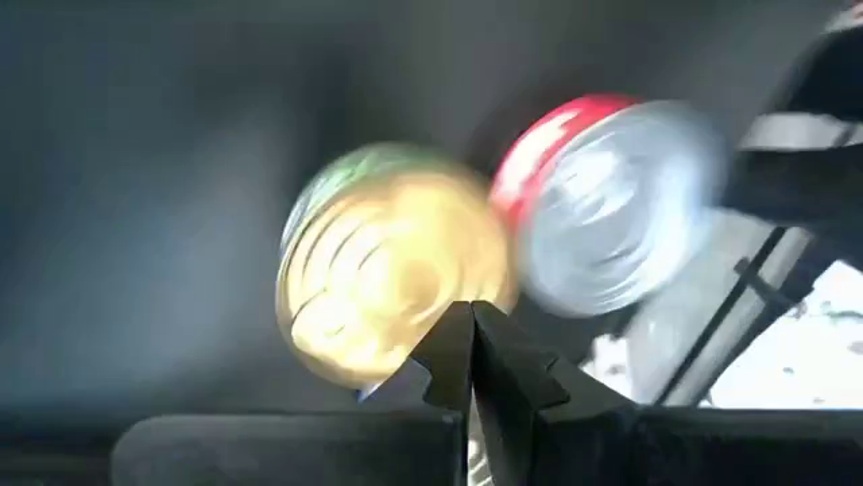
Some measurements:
wrist frame vert delta from the gripper axis to the can at (x=618, y=161) (millimetres; positive means down)	-28
the can at (x=618, y=161) lateral side relative to the gripper	right
distance from camera to the can at (x=618, y=161) (millimetres)	175
